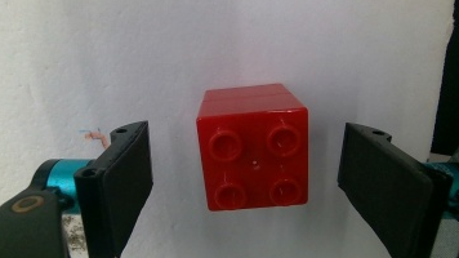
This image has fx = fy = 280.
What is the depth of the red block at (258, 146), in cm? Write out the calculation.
Physical size: about 3.0 cm
Endpoints: (200, 150), (307, 143)
Size in pixels = sqrt((307 - 200)^2 + (150 - 143)^2) = 107 px
Depth = focal length * physical size / size in pixels = 280 * 3.0 / 107 = 7.9 cm
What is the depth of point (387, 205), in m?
0.076
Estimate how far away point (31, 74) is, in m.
0.115
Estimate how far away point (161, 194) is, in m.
0.129
